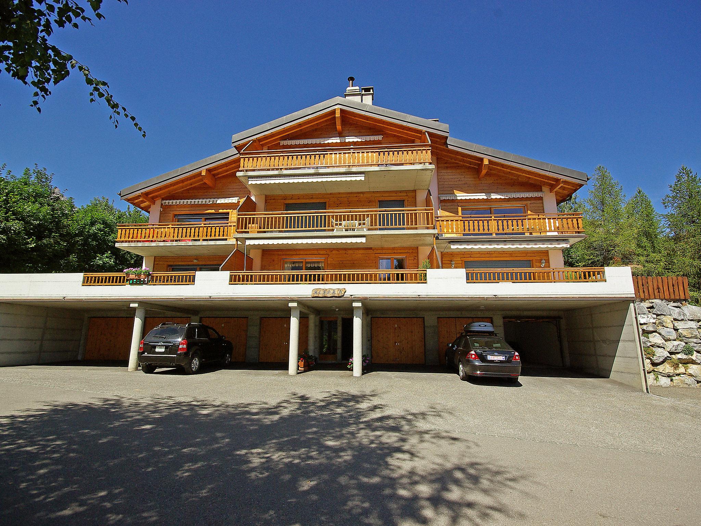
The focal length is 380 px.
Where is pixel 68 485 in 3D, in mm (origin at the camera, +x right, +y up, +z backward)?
(-3180, -2508, -4340)

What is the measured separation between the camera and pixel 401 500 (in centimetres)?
425

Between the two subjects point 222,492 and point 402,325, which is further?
point 402,325

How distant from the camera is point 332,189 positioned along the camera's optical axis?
20500mm

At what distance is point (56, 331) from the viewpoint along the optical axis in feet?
64.0

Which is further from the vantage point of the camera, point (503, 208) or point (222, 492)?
point (503, 208)

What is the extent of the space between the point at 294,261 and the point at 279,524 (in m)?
17.4

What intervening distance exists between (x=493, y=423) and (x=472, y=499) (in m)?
4.05

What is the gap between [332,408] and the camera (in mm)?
9094

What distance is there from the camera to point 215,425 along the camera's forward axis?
23.7ft

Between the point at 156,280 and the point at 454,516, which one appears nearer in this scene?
the point at 454,516

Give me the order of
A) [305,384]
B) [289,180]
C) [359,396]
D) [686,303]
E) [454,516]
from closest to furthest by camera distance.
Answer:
[454,516]
[359,396]
[305,384]
[686,303]
[289,180]

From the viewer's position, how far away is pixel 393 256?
20094 mm

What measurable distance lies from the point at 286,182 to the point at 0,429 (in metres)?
14.8

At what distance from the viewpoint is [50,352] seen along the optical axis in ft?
62.5

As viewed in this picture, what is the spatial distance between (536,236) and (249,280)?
13739 millimetres

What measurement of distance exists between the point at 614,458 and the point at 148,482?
263 inches

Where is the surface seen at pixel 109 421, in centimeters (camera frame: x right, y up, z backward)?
(-454, -299, -723)

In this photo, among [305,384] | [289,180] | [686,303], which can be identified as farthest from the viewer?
[289,180]

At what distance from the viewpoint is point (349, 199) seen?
20.9 meters

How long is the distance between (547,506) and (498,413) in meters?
4.93

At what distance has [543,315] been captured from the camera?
1884 centimetres

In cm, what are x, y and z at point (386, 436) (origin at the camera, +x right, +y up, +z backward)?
(65, -308, -681)
